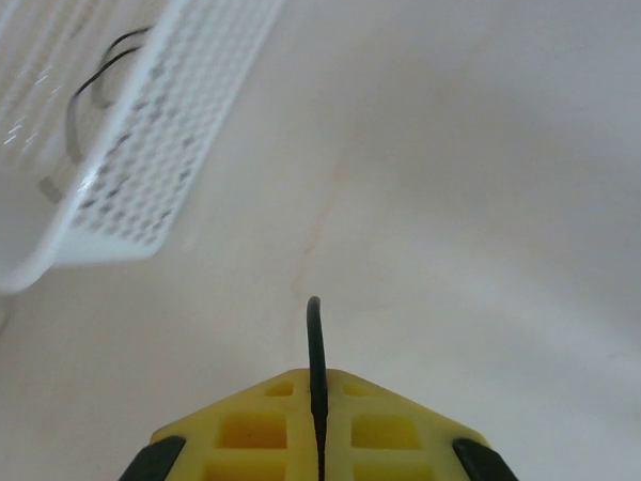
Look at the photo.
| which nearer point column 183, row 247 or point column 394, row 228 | point column 394, row 228 |
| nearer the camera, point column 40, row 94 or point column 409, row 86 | point column 409, row 86 |
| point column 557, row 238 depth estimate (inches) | 8.2 |
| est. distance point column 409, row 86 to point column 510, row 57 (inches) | 2.3 |
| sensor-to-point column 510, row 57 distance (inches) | 9.6 |
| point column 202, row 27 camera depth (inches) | 9.6 |
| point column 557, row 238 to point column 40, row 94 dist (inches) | 17.4 |
